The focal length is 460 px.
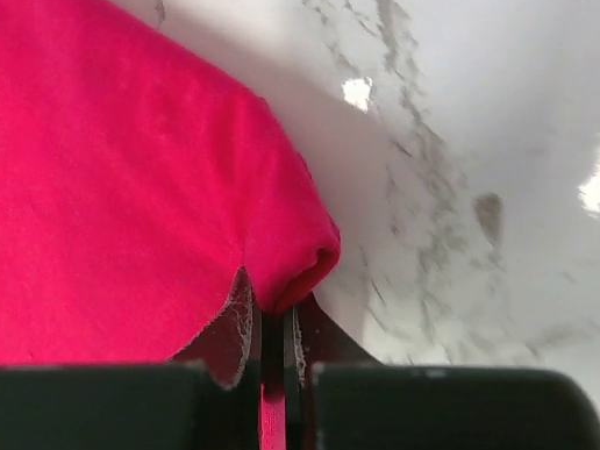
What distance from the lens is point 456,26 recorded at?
0.112 meters

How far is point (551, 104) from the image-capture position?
11.0 centimetres

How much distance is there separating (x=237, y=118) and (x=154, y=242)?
0.061 m

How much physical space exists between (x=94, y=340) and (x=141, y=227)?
6.8 cm

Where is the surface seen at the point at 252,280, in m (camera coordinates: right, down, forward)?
(-0.013, 0.015, 0.123)

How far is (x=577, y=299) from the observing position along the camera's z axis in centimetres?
12.3

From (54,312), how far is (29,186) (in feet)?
0.196

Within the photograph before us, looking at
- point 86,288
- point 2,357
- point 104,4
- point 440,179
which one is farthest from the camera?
point 2,357

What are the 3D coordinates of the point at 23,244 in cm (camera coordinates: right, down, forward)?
(-12.4, 0.9, 19.8)

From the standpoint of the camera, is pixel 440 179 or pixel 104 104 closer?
pixel 440 179

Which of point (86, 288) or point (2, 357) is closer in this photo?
point (86, 288)

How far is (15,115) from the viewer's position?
17.4 centimetres

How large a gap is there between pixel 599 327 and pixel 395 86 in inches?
3.30

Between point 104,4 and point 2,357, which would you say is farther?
point 2,357

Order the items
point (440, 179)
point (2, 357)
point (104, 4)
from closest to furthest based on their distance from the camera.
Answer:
point (440, 179), point (104, 4), point (2, 357)

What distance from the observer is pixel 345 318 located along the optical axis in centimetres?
15.9

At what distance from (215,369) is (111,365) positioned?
0.133 feet

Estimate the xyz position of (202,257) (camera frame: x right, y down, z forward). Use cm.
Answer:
(-3.4, 1.1, 15.9)

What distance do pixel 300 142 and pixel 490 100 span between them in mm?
55

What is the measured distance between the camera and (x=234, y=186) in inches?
5.55

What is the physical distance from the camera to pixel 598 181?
11.1 centimetres

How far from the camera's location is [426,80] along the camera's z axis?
0.120 meters

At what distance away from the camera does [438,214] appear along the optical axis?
0.431 feet
